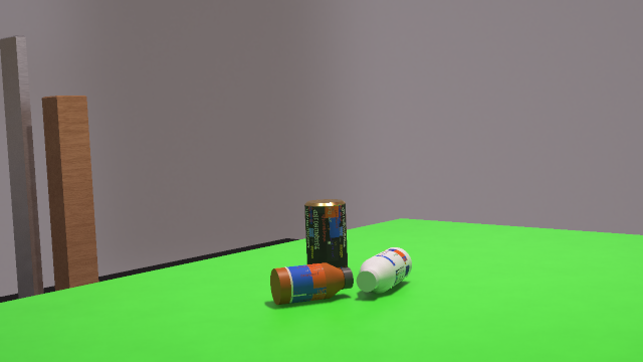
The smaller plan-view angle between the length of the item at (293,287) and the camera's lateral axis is 20°.
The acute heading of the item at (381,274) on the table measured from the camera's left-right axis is 66°.
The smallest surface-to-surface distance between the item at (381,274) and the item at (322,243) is 6.3 cm.
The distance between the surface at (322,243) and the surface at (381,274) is 15.8 cm.
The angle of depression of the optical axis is 5°.
